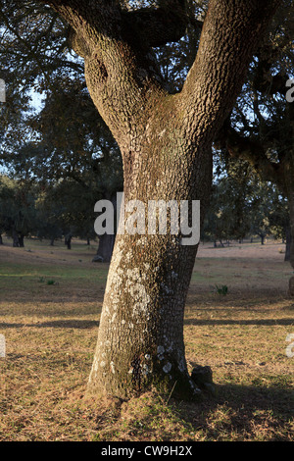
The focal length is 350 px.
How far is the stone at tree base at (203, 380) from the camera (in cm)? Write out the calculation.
Edge pixels: (206, 365), (213, 395)
Actual size ≈ 34.0 cm
Size in pixels = √((213 − 206)² + (395 − 365)²) = 31 px
Depth = focal length × actual size ÷ size in pixels = 350 × 34.0 ÷ 31 = 383.9 cm
